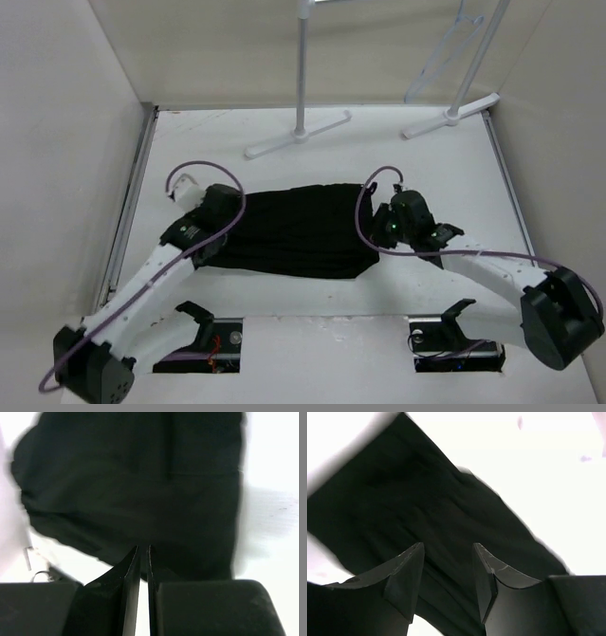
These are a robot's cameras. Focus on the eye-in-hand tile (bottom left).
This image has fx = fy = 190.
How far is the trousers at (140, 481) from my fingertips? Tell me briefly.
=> Distance from the claw tips to the trousers at (140, 481) is estimated at 9.9 cm.
